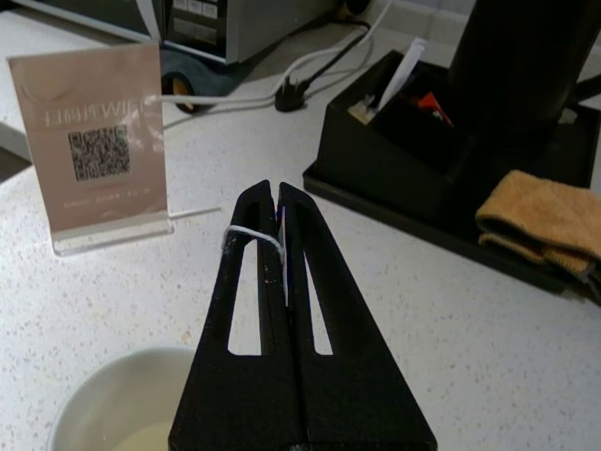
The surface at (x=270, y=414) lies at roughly 7 centimeters from the camera.
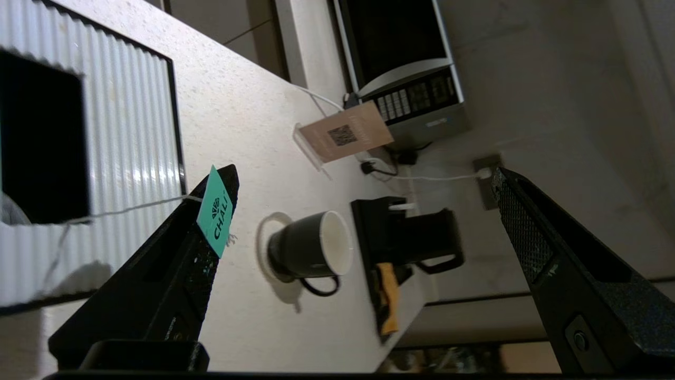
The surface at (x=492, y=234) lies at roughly 111 centimeters from the camera.
